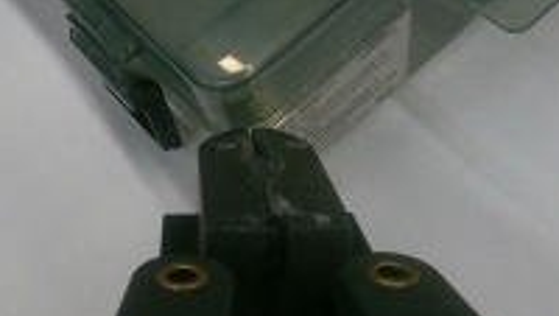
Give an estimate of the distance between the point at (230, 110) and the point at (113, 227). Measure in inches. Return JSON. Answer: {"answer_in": 2.2}
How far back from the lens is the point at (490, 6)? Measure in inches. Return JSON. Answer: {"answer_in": 4.1}
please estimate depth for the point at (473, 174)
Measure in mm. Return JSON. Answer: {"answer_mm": 130}
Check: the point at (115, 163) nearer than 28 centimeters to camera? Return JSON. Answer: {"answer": true}
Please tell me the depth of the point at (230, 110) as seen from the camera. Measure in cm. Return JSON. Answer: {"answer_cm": 9.8}
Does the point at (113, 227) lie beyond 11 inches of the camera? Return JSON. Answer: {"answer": false}
